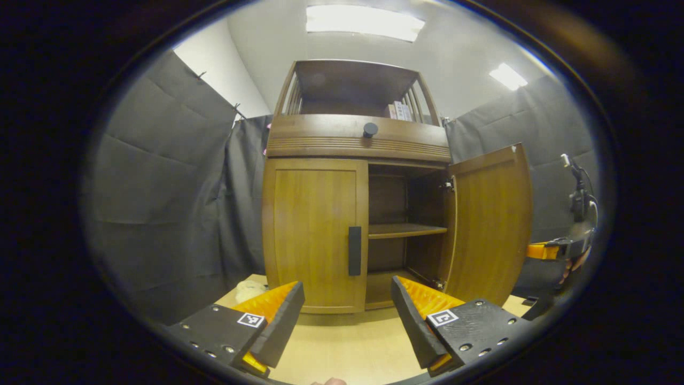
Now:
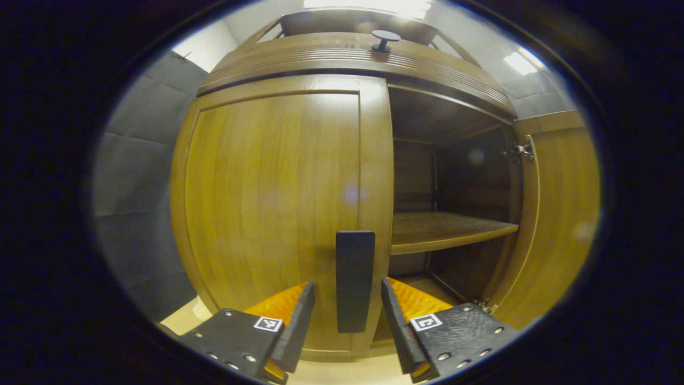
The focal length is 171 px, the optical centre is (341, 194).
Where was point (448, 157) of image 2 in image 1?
[415, 185]
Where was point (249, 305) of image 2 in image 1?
[297, 270]
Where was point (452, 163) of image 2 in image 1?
[417, 189]
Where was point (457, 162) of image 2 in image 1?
[420, 188]
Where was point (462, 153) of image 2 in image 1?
[422, 182]
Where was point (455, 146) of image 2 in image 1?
[419, 177]
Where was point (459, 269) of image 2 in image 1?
[424, 261]
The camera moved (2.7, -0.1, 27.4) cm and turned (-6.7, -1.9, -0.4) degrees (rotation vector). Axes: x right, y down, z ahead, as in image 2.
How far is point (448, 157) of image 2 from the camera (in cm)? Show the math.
In image 1: (415, 185)
Lens distortion: too large to triangulate
Depth by eye ≈ 46.8 cm
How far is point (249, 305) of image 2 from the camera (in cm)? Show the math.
In image 1: (297, 270)
Lens distortion: too large to triangulate
Depth by eye ≈ 17.7 cm
